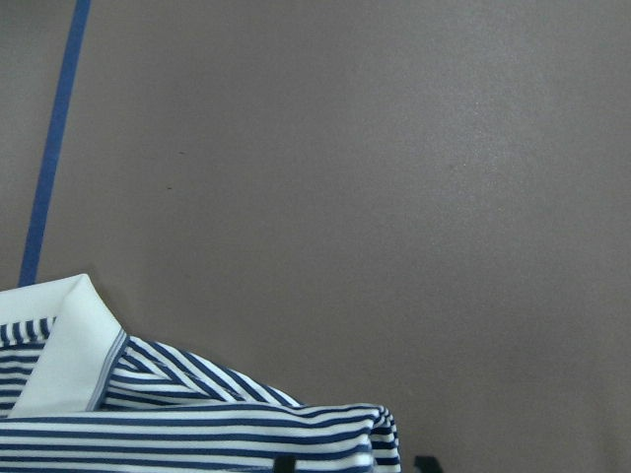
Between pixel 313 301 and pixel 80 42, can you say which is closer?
pixel 313 301

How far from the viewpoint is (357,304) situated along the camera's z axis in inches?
8.87

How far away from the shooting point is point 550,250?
221 mm

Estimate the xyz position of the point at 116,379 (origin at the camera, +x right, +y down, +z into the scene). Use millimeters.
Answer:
(-97, 71, 222)

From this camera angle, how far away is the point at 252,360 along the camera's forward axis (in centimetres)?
22.4

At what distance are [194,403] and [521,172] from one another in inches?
7.70

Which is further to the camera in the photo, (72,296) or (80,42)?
(80,42)

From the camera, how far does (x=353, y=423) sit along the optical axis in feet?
0.602

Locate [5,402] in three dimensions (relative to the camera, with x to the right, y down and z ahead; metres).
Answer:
(-0.157, 0.085, 0.229)

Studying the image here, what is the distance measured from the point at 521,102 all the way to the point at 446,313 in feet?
0.390

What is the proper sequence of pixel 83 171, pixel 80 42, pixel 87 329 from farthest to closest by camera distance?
1. pixel 80 42
2. pixel 83 171
3. pixel 87 329

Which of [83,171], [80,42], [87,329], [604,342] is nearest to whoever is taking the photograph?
[604,342]

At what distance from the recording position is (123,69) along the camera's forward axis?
27.1 cm

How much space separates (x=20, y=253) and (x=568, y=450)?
292 mm

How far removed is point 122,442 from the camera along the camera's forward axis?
193 millimetres

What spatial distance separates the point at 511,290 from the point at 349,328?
0.262ft

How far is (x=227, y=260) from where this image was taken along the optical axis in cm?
23.8

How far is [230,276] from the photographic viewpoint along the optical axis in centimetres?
23.5

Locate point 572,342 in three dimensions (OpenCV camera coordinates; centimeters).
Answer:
(11.8, 5.0, 21.1)

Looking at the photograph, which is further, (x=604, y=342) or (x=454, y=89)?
(x=454, y=89)

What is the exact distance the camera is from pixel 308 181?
0.243 metres

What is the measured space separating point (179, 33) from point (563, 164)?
227 millimetres
